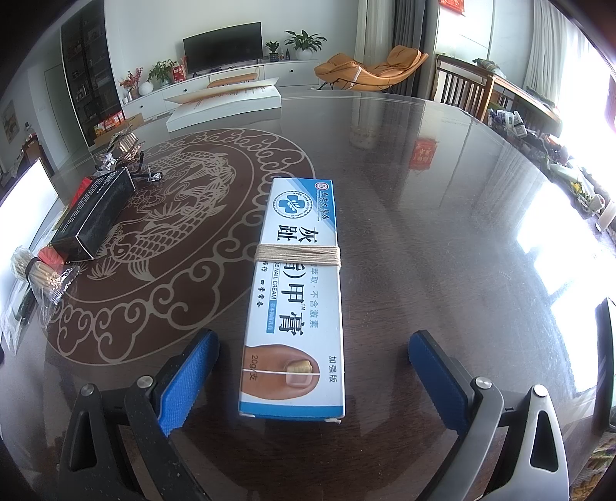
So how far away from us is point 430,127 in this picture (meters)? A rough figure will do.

0.32 meters

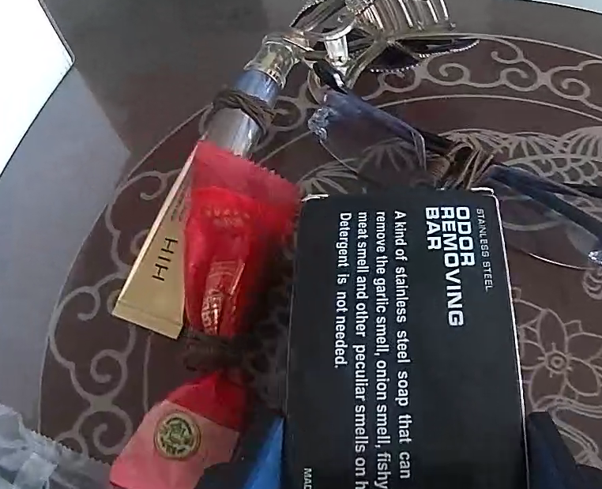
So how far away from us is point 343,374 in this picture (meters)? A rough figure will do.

0.11 meters

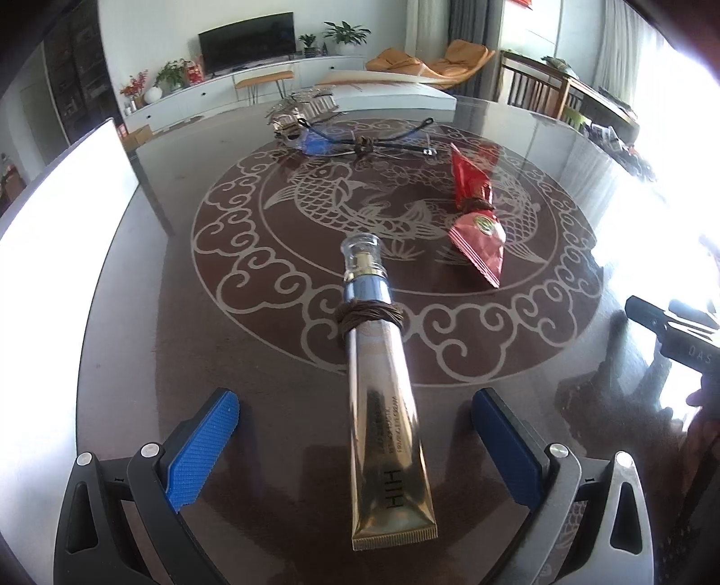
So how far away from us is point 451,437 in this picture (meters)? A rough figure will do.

0.11 meters

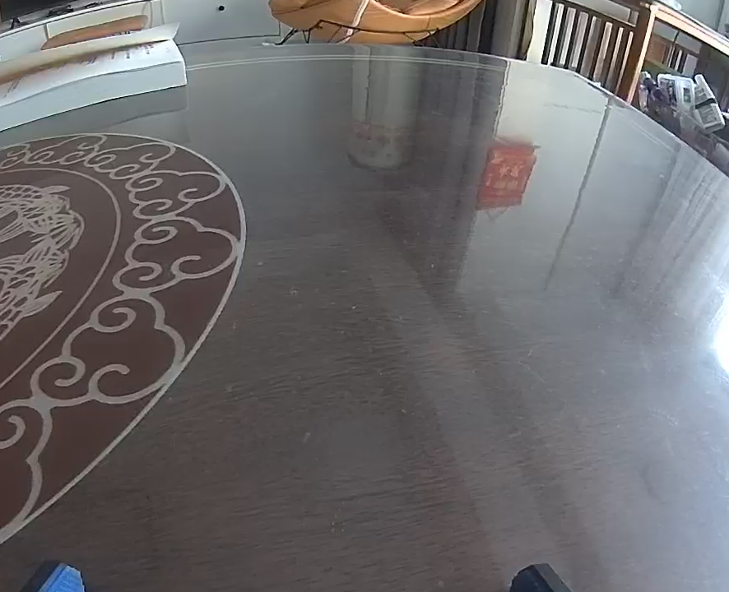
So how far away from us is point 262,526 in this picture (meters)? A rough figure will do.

0.12 meters

